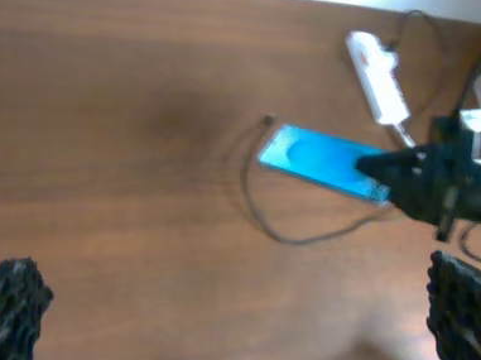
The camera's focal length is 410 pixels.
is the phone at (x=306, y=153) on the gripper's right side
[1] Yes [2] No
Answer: 1
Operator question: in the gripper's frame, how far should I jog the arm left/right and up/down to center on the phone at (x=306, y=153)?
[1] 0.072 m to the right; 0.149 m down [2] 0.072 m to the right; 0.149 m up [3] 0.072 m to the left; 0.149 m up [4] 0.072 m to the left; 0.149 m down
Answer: 1
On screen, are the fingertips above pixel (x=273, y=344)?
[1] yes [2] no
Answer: 1
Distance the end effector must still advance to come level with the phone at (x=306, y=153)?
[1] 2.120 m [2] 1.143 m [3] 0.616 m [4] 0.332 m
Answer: 4
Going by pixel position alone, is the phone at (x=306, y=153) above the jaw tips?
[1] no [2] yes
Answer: 2
